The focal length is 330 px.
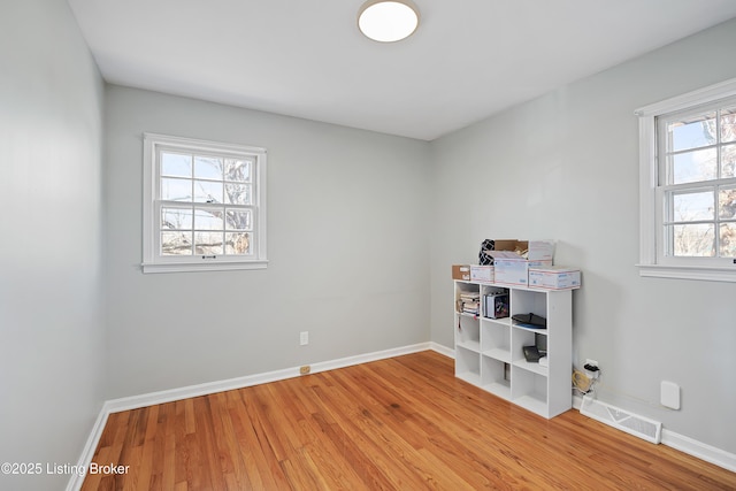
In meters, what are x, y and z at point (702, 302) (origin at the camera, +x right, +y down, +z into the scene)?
(2.03, 0.35, 2.01)

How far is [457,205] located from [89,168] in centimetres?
328

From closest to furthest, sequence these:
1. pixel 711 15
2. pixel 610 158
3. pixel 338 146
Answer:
pixel 711 15 → pixel 610 158 → pixel 338 146

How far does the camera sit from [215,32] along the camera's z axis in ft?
6.64

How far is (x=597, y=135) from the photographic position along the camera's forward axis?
2.52 metres

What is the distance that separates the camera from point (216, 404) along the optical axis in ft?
8.95

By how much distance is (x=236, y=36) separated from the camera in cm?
206

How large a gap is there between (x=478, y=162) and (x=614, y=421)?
2.50 meters

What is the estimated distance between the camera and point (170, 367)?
2.79 m

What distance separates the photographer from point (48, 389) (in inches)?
57.4

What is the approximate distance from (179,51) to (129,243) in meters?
1.51

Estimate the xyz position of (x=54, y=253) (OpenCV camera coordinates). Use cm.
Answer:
(-147, 4, 155)

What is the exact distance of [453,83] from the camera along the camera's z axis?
2666 millimetres

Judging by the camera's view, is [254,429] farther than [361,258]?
No

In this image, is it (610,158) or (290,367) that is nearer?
(610,158)

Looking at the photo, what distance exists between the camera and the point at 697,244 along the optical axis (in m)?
2.09

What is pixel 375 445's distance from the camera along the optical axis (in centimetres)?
217

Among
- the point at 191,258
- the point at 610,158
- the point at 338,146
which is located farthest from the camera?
the point at 338,146

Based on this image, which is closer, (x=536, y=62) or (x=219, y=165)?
(x=536, y=62)

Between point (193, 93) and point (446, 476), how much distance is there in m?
3.36

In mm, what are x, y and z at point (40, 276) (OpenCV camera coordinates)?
(-1384, 131, 1402)

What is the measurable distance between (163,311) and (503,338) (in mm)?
3035

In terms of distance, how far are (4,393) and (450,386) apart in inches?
113
